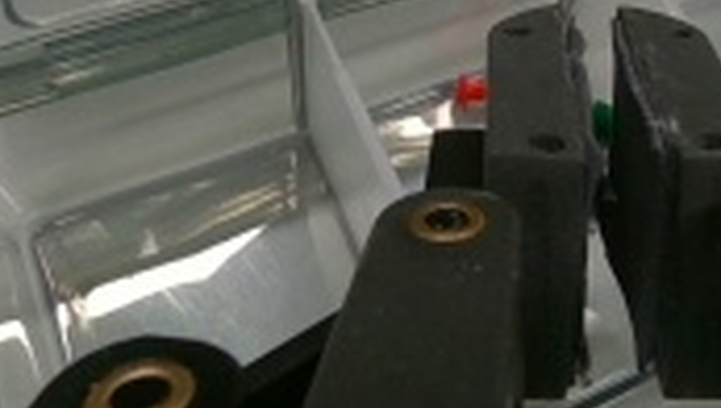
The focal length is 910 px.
camera to the surface at (264, 226) distance pls
about 15.2 centimeters

What distance is the surface at (135, 114) from the camera at?
about 14.5 centimeters

So how far away from us is the surface at (710, 89) in this picture?
about 8.4 centimeters

the depth at the surface at (164, 47)?
about 12.9 centimeters

If you measured from the camera, how much farther would the surface at (77, 147) be than the surface at (456, 168)?
about 5.4 centimeters

Can you estimate how far the surface at (264, 226) is from the surface at (135, 114)?
about 2.7 centimeters

For this image, is the surface at (160, 293) less than 20 centimeters away from the camera? Answer yes or no.
yes

